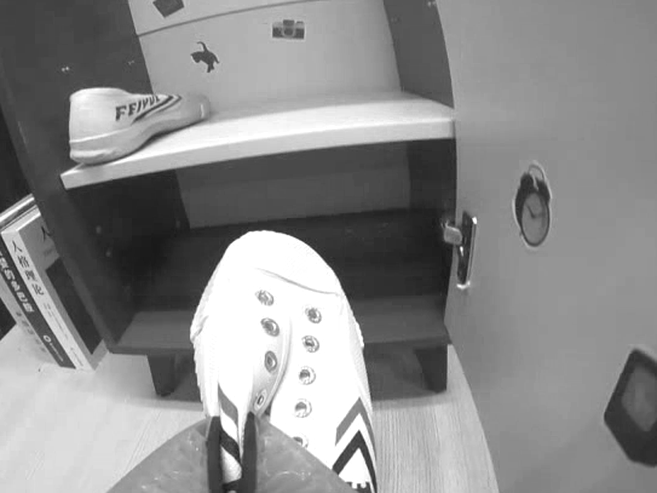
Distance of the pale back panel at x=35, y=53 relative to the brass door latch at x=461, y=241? 38 cm
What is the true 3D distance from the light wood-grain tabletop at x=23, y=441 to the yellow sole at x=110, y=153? 39 cm
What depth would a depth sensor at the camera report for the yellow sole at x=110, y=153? 26 cm
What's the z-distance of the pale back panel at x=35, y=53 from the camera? 23 cm
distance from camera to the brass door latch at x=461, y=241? 27 cm
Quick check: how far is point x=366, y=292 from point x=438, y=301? 7 cm
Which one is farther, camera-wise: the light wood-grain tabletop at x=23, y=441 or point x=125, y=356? point x=125, y=356
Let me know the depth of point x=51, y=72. 25 cm
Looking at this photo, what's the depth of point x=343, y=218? 53 cm
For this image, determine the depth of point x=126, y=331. 33 cm
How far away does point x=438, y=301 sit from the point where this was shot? 35 cm
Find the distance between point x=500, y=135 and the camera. 20 cm
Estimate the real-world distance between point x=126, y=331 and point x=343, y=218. 32 cm
